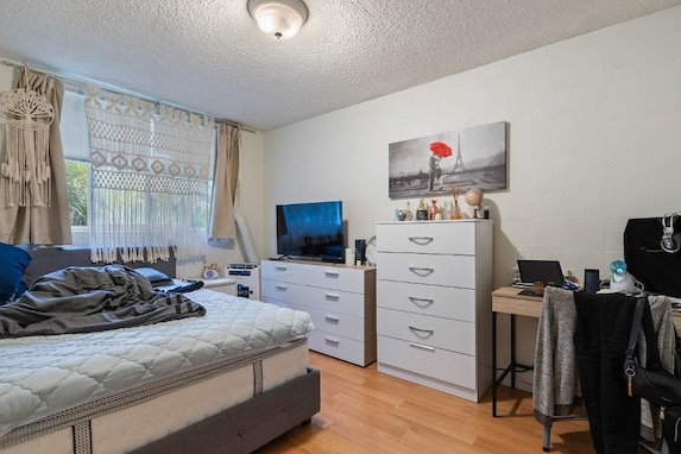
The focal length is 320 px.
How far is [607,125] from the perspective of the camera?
6.54 feet

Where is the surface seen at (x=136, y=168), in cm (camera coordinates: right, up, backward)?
(-191, 55, -306)

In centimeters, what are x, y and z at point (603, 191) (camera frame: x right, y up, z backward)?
(170, 23, -201)

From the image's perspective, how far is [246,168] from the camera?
4.08m

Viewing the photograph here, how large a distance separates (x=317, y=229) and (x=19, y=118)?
2483 mm

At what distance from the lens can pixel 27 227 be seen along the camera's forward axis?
2.47 m

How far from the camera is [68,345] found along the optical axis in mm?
1399

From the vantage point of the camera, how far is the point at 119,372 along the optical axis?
3.98 ft

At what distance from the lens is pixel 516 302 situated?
187 centimetres

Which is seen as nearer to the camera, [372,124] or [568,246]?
[568,246]

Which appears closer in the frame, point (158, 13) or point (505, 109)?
point (158, 13)

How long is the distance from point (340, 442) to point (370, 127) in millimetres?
2632

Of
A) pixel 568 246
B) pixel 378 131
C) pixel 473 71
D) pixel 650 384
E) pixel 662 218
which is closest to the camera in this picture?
pixel 650 384

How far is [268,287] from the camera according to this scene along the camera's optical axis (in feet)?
11.5

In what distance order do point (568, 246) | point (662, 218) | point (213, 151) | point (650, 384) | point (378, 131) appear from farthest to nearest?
point (213, 151) > point (378, 131) > point (568, 246) > point (662, 218) > point (650, 384)

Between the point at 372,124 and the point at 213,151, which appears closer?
the point at 372,124

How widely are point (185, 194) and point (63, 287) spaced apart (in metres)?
1.74

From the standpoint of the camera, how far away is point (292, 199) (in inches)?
153

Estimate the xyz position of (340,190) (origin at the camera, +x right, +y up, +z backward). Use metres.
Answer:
(0.01, 0.39, -3.43)

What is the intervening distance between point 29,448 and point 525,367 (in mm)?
2633

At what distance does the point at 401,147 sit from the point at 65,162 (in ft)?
9.50

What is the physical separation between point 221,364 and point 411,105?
253 cm

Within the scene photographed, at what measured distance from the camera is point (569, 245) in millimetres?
2117
